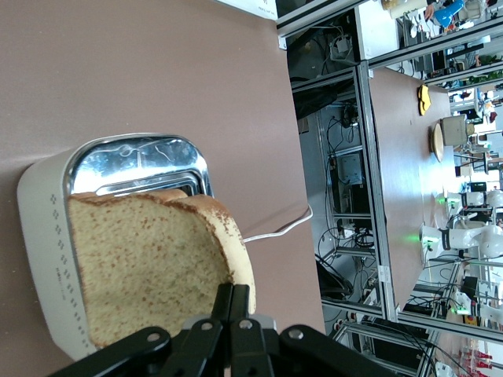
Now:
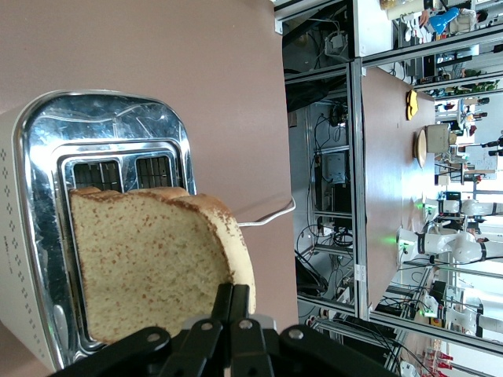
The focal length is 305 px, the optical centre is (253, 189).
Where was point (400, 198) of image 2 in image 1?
[420, 195]
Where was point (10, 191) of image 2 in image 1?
[61, 229]
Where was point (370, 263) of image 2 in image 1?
[394, 263]
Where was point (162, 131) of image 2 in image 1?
[183, 163]
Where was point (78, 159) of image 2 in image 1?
hidden
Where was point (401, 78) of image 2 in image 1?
[410, 74]
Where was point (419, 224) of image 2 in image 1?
[442, 219]
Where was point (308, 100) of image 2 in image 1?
[318, 105]
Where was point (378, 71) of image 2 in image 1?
[386, 71]
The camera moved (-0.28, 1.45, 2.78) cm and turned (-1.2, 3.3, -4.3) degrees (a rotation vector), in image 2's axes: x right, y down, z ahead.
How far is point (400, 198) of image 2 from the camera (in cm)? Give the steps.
In image 1: (420, 195)
Lens distortion: small
Without the rotation = (420, 195) rotated by (1.2, -3.3, 4.3) degrees = (397, 200)
Disparity in x = 397 - 400 = -3 px, too small to triangulate
Depth ≈ 189.8 cm
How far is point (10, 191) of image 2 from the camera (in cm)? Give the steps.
In image 1: (61, 229)
Lens distortion: small
Without the rotation = (61, 229) rotated by (1.2, -3.3, 4.3) degrees = (34, 208)
Disparity in x = 34 - 10 = 24 px
Pixels from centre = 34 - 253 = -219 px
Depth = (focal length * move right - pixels from centre * move ahead) / disparity = (305 * (-0.28) - (-219) * 2.78) / 24 = (-85.4 - (-608.82)) / 24 = 523.42 / 24 = 21.8 cm
